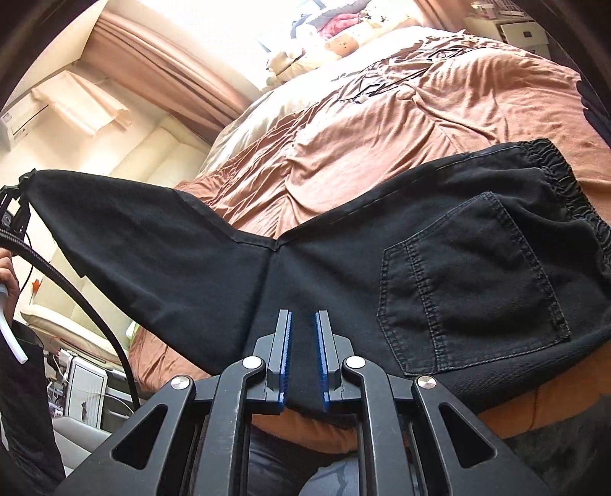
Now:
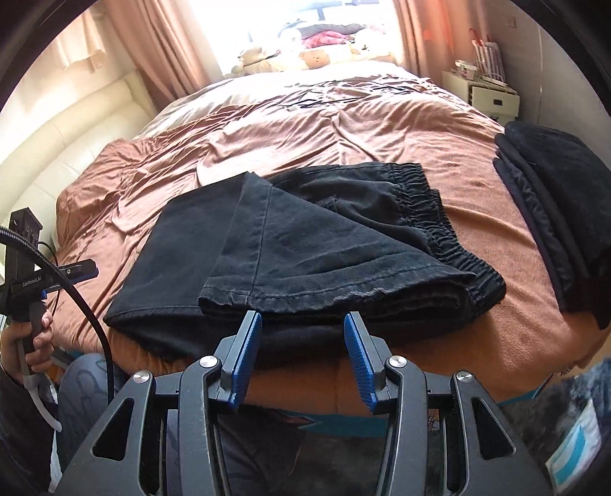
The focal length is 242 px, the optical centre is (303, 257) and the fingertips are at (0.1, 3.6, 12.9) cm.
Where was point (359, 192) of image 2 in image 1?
[516, 185]
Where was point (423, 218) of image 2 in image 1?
[577, 204]
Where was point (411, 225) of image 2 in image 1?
[572, 216]
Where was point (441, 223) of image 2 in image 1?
[588, 205]
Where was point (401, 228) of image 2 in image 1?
[574, 223]
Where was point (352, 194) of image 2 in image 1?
[509, 187]
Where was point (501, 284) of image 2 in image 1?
out of view
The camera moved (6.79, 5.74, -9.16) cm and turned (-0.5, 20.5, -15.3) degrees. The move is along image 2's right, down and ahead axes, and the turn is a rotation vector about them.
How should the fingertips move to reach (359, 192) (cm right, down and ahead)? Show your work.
Match in image 1: (516, 185)
Lens distortion: too large to triangulate
Depth ≈ 29.6 cm
Right of the camera ≈ 7.2 cm
Down from the camera ≈ -8.3 cm
From the fingertips = (right, down, depth) − fingertips = (7.2, -8.3, 29.6) − (0.1, 3.6, 12.9) = (7.1, -11.9, 16.7) cm
Between the fingers? no
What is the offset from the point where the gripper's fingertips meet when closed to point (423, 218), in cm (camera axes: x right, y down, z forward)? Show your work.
Match in image 1: (577, 204)
Lens distortion: too large to triangulate
Depth ≈ 25.4 cm
Right of the camera ≈ 13.9 cm
Down from the camera ≈ -4.5 cm
From the fingertips = (right, down, depth) − fingertips = (13.9, -4.5, 25.4) − (0.1, 3.6, 12.9) = (13.8, -8.1, 12.5) cm
Between the fingers? no
